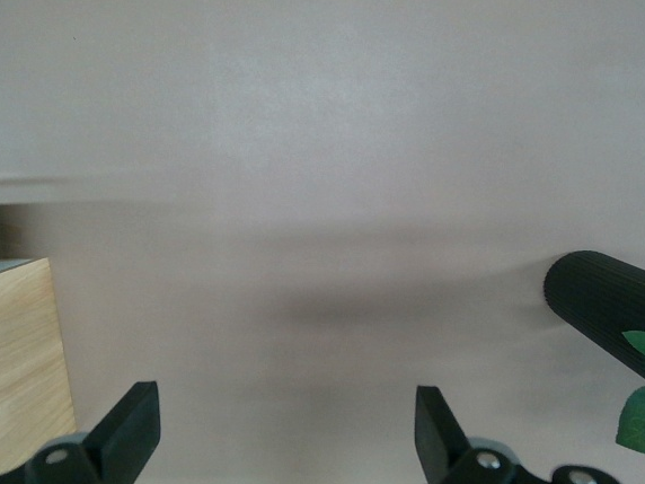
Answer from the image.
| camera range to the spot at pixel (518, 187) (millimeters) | 535 |
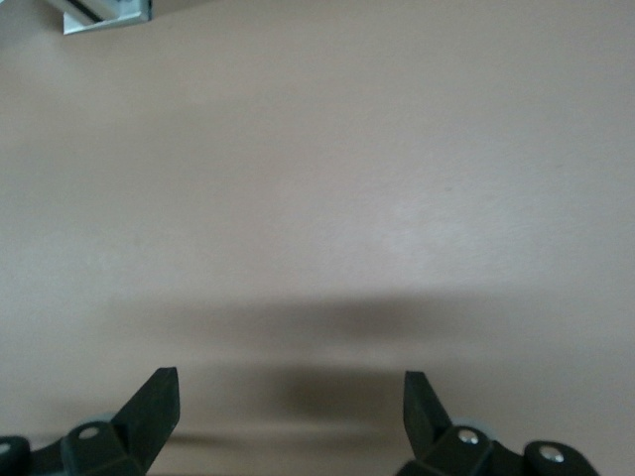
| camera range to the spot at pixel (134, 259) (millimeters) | 317 |
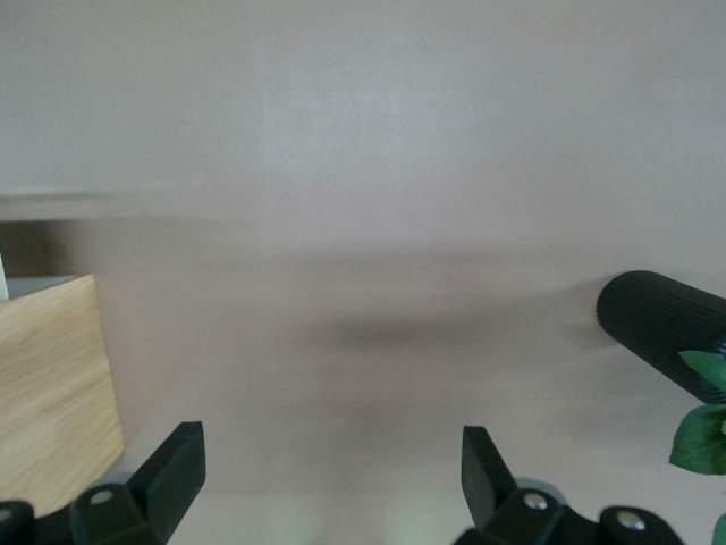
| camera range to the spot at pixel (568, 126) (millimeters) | 505 |
